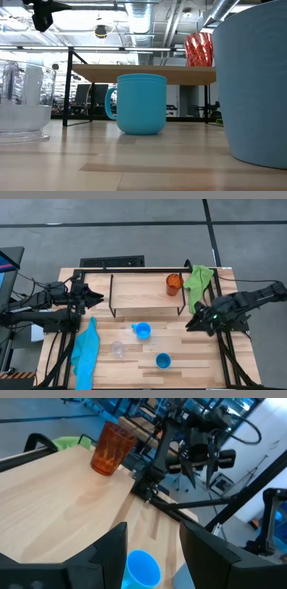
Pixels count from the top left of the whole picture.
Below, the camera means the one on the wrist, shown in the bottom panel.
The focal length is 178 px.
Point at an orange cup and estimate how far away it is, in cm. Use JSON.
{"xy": [110, 448], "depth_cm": 41.7}
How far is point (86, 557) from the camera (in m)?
0.062
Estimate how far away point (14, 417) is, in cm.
258.6
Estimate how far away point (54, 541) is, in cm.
24.4
